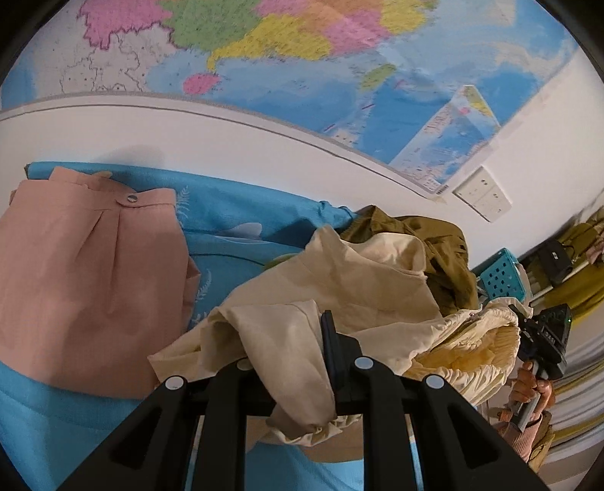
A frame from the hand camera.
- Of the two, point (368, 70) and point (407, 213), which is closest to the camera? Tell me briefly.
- Point (368, 70) is in front.
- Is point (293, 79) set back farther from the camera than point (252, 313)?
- Yes
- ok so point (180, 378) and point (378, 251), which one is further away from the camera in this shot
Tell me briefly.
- Point (378, 251), by depth.
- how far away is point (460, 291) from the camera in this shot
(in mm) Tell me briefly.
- About 393 mm.
